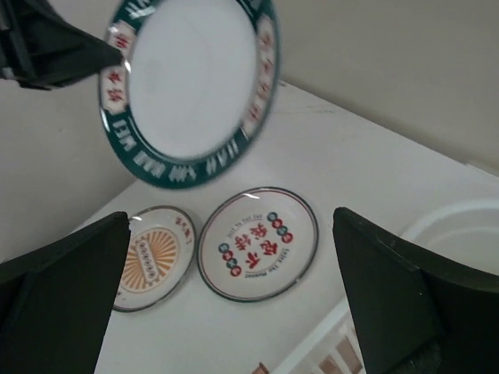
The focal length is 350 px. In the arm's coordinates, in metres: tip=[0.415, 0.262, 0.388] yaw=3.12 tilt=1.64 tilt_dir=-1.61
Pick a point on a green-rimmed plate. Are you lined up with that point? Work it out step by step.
Green-rimmed plate: at (186, 100)
Spot straight below the gripper: (323, 368)
Error right in the picture: about -0.059 m
Error up in the picture: about 0.165 m
Picture right, in the arm's axes = (cos(yaw), sin(yaw)) = (cos(3.12), sin(3.12)) = (-1.000, 0.022)
Picture up, in the arm's axes = (-sin(yaw), cos(yaw)) = (-0.022, -1.000)
Move = error right * picture right + error up * picture up = -0.059 * (-1.000, 0.022) + 0.165 * (-0.022, -1.000) = (0.055, -0.166) m
Goal = tip + move = (0.415, 0.262) + (0.055, -0.166) = (0.470, 0.096) m
Length of the move = sqrt(0.055^2 + (-0.166)^2) = 0.175 m
Lined up (within 0.02 m)? 0.175 >= 0.02, so no
